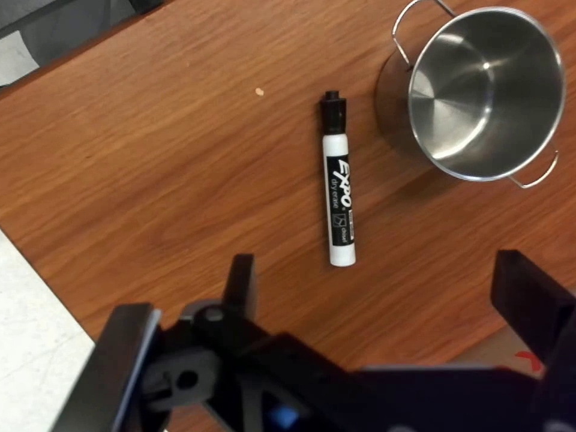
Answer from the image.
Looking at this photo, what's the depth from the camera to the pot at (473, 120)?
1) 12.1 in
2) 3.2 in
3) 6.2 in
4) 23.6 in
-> 1
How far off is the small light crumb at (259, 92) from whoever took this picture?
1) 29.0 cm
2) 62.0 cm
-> 1
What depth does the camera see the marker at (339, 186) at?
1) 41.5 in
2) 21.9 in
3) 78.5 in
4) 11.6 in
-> 4
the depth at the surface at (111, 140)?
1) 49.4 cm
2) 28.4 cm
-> 2
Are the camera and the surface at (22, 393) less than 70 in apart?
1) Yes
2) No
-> 1
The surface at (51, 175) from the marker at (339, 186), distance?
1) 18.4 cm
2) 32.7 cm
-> 1
